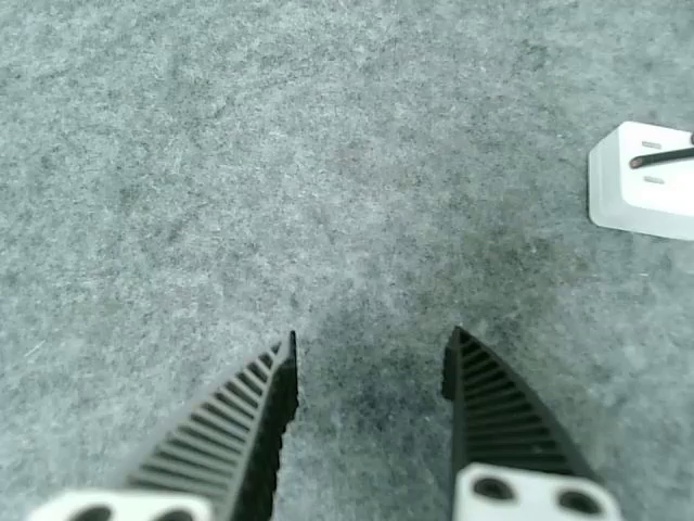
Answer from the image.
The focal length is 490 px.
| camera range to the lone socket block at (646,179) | 148 millimeters |
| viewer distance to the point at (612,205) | 153 millimeters |
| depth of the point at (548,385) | 151 millimeters |
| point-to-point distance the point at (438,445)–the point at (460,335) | 42 millimeters |
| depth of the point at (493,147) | 174 millimeters |
